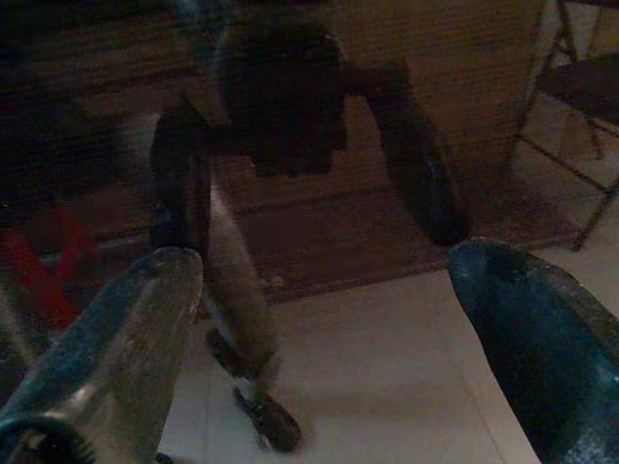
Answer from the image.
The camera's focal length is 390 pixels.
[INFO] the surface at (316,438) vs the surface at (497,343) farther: The surface at (316,438)
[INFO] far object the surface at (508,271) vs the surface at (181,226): The surface at (181,226)
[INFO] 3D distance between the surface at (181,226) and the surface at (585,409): 10.0 centimetres
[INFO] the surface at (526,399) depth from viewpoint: 7.3 centimetres
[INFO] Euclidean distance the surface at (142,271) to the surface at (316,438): 69.5 centimetres
